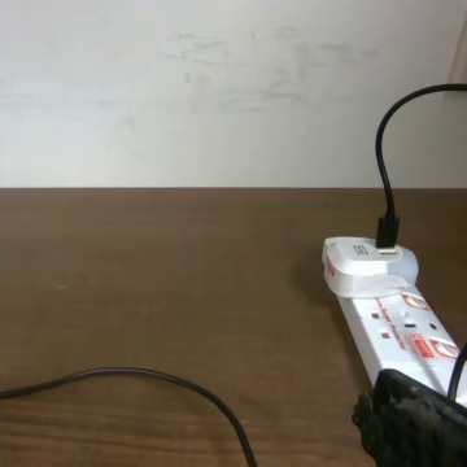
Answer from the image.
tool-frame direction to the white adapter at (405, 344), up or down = down
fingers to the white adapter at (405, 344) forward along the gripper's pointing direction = 172 mm
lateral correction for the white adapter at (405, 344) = right
